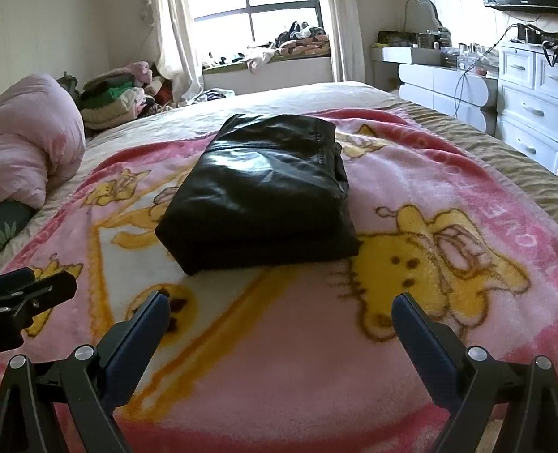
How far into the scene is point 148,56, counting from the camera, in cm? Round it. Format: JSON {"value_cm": 221}
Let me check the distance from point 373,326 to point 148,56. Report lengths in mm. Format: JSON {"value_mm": 3079}
